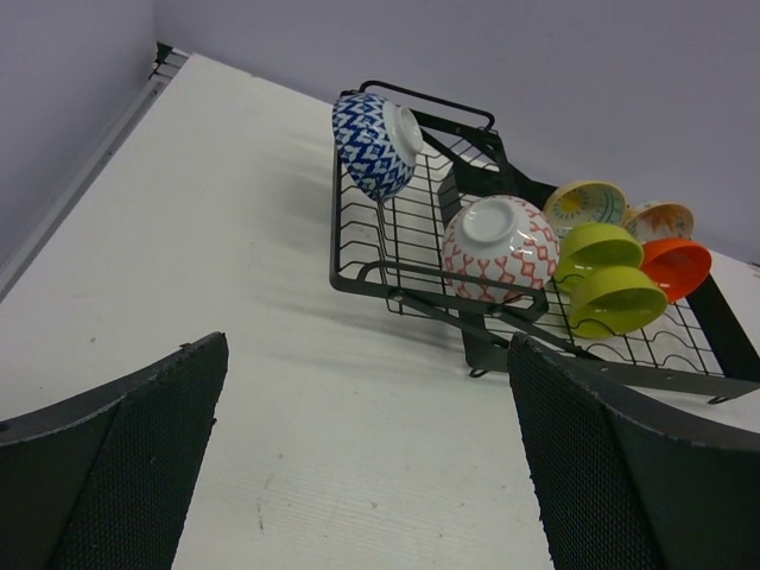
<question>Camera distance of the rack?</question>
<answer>63.6cm.</answer>
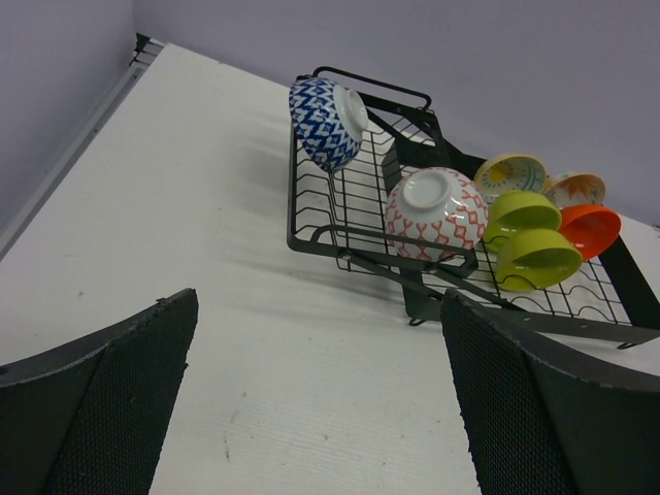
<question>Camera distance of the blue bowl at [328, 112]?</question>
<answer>43.2cm.</answer>
